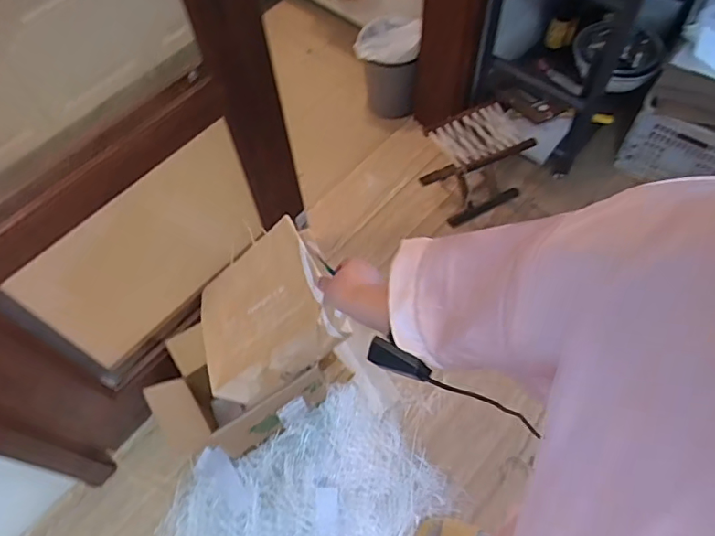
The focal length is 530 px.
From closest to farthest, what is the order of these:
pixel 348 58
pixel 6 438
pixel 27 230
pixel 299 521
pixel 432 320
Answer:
1. pixel 432 320
2. pixel 27 230
3. pixel 6 438
4. pixel 299 521
5. pixel 348 58

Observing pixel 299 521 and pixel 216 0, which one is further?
pixel 299 521

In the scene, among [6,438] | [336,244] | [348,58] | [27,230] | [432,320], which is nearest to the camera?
[432,320]

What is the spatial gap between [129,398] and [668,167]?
184.4 cm

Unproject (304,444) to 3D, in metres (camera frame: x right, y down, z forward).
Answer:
(-0.143, 0.474, 1.431)

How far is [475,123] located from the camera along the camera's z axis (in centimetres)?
170.6

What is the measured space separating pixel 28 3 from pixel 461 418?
1.90 metres

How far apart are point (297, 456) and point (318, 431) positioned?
93mm

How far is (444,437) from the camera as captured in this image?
151.9cm

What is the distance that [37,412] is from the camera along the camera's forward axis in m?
1.21

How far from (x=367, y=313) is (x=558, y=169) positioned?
4.855 feet

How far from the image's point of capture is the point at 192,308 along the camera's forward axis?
54.91 inches

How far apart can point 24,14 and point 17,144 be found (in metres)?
0.50

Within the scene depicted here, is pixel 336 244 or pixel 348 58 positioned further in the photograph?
pixel 348 58

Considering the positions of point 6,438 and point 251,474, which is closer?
point 6,438

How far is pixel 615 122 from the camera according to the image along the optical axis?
1.82 meters

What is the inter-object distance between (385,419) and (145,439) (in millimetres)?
696

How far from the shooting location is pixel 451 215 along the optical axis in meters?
1.89

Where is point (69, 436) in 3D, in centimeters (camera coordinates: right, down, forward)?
(-74.7, 43.8, 138.6)

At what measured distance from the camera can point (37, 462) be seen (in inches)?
47.11

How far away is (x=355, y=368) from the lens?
1.56 metres

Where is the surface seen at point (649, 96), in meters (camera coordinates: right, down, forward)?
(0.931, -0.546, 1.700)

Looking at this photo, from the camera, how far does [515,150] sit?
1.65 metres
